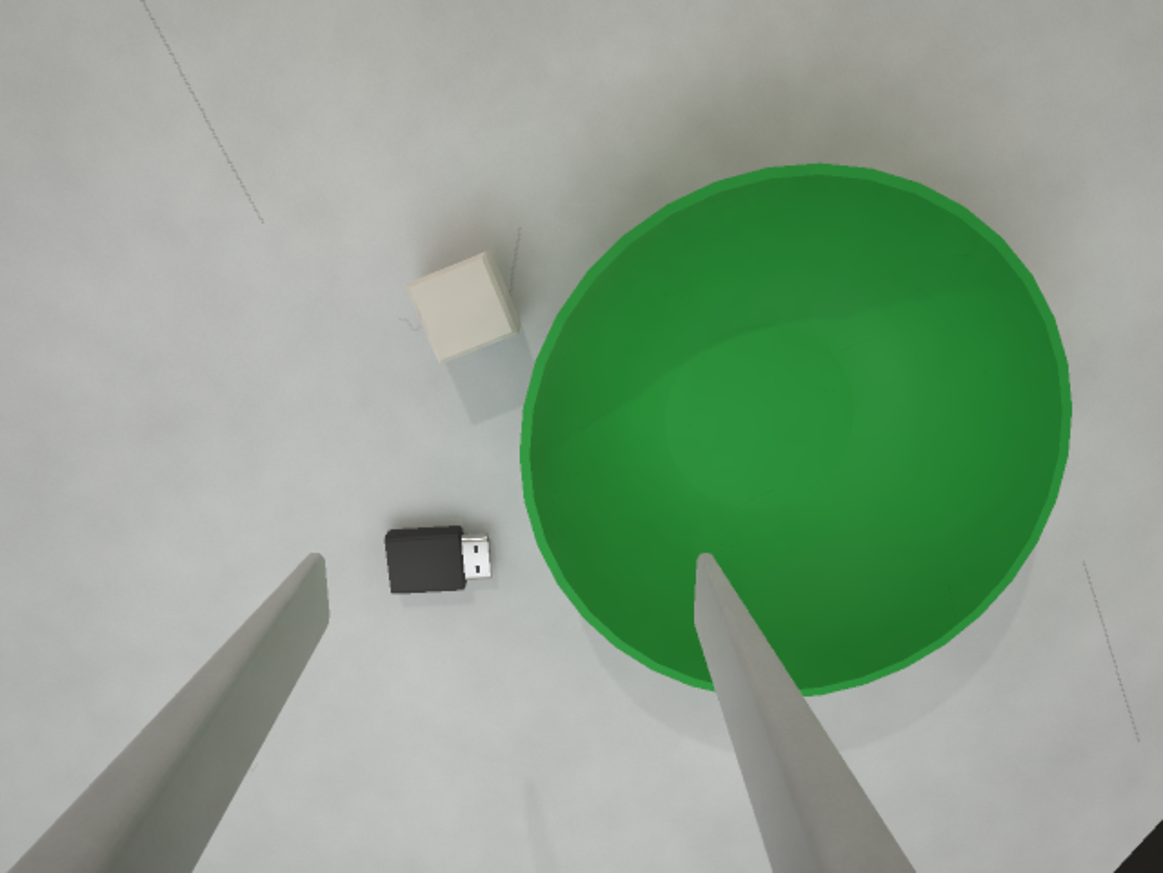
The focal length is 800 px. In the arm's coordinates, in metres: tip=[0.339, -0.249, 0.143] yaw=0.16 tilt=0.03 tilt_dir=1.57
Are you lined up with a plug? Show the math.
Plug: pixel (435, 559)
Spot straight below the gripper: (526, 478)
Error right in the image ≈ -0.034 m
Error up in the image ≈ -0.044 m
Image right, in the arm's axes = (cos(yaw), sin(yaw)) = (cos(0.16), sin(0.16)) = (0.987, 0.159)
Image up, in the arm's axes = (-sin(yaw), cos(yaw)) = (-0.159, 0.987)
Move = error right × image right + error up × image up = -0.034 × (0.987, 0.159) + (-0.044) × (-0.159, 0.987) = (-0.027, -0.049) m
Target = tip + move = (0.339, -0.249) + (-0.027, -0.049) = (0.312, -0.298) m
Length of the move = √((-0.027)² + (-0.049)²) = 0.056 m
Lined up (within 0.02 m)? 0.056 ≥ 0.02, so no
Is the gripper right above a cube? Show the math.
Cube: pixel (464, 306)
Spot straight below the gripper: (526, 478)
Error right in the image ≈ -0.021 m
Error up in the image ≈ 0.048 m
Image right, in the arm's axes = (cos(yaw), sin(yaw)) = (cos(0.16), sin(0.16)) = (0.987, 0.159)
Image up, in the arm's axes = (-sin(yaw), cos(yaw)) = (-0.159, 0.987)
Move = error right × image right + error up × image up = -0.021 × (0.987, 0.159) + 0.048 × (-0.159, 0.987) = (-0.028, 0.044) m
Target = tip + move = (0.339, -0.249) + (-0.028, 0.044) = (0.311, -0.205) m
Length of the move = √((-0.028)² + 0.044²) = 0.052 m
Lined up (within 0.02 m)? 0.052 ≥ 0.02, so no
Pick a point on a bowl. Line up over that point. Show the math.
Bowl: pixel (798, 422)
Spot straight below the gripper: (526, 478)
Error right in the image ≈ 0.094 m
Error up in the image ≈ 0.006 m
Image right, in the arm's axes = (cos(yaw), sin(yaw)) = (cos(0.16), sin(0.16)) = (0.987, 0.159)
Image up, in the arm's axes = (-sin(yaw), cos(yaw)) = (-0.159, 0.987)
Move = error right × image right + error up × image up = 0.094 × (0.987, 0.159) + 0.006 × (-0.159, 0.987) = (0.092, 0.021) m
Target = tip + move = (0.339, -0.249) + (0.092, 0.021) = (0.431, -0.228) m
Length of the move = √(0.092² + 0.021²) = 0.094 m
Lined up before moving (within 0.02 m)? 0.094 ≥ 0.02, so no
